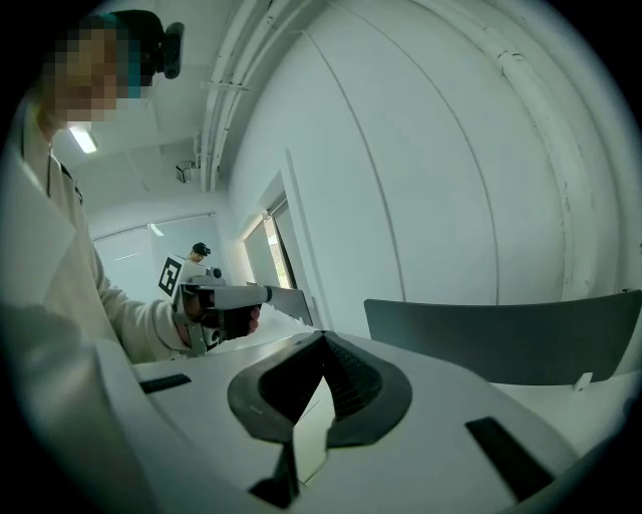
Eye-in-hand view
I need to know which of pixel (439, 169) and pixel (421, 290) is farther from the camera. Pixel (421, 290)
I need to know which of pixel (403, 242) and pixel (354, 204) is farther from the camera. Pixel (354, 204)
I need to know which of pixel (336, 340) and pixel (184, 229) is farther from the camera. Pixel (184, 229)
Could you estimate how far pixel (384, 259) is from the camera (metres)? 0.543 m
